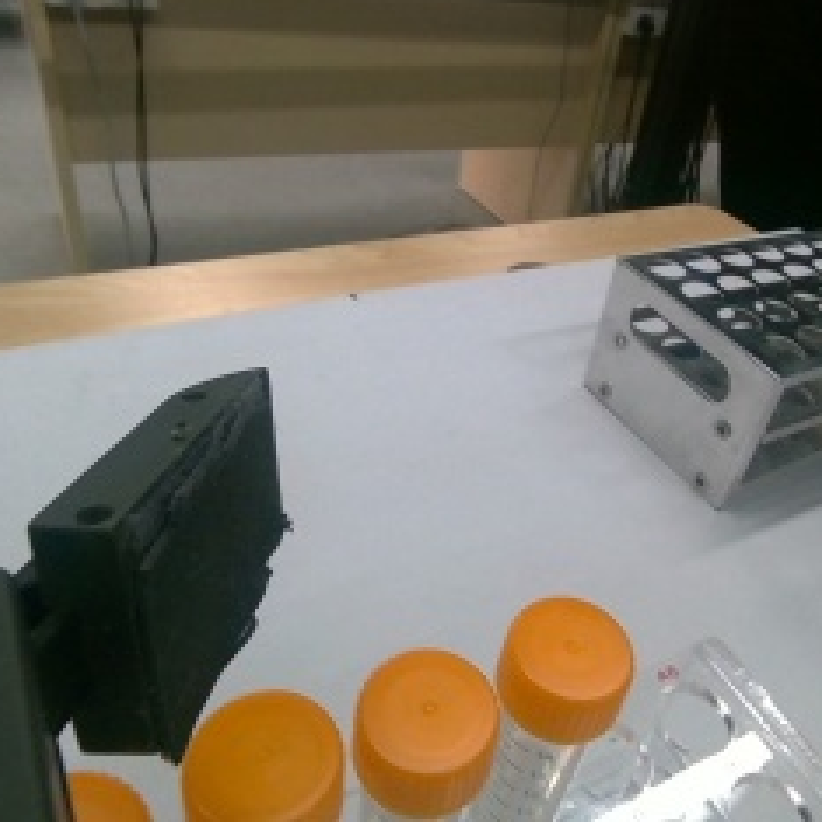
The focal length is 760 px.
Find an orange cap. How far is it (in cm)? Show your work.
Position in the image: (428, 704)
Opposite edges: (355, 734), (494, 734)
Size in the image = 494 - 355 = 139 px
Real size: about 1.9 cm
Distance from the camera = focal length * real size / size in the image = 760 * 1.9 / 139 = 10.4 cm
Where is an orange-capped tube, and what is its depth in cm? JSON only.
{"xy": [568, 648], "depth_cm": 12.0}
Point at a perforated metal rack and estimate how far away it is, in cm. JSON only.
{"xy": [743, 358], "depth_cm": 30.4}
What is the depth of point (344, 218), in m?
2.190
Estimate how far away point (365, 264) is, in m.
0.515
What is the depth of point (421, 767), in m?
0.101
